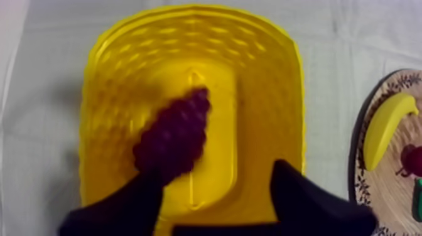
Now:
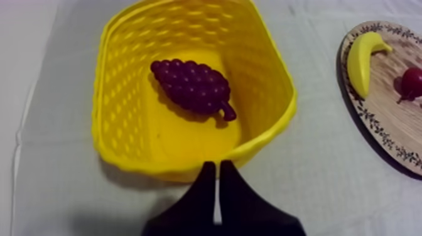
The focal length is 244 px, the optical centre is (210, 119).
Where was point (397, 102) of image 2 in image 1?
[396, 173]
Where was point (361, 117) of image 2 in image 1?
[356, 188]
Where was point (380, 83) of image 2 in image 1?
[390, 148]
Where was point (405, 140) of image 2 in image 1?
[384, 215]
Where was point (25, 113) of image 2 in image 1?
[5, 92]
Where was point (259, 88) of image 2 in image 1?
[269, 155]
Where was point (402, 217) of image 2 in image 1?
out of view
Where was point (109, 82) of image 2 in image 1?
[98, 127]
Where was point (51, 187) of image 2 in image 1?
[38, 188]
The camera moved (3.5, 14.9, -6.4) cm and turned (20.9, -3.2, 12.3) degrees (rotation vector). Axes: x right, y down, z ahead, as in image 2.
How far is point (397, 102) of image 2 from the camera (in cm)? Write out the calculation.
Match in image 1: (396, 173)
Lens distortion: too large to triangulate
Depth by eye ≈ 31.3 cm
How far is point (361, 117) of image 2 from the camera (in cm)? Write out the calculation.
Match in image 1: (356, 188)
Lens distortion: too large to triangulate
Depth by eye ≈ 29.8 cm
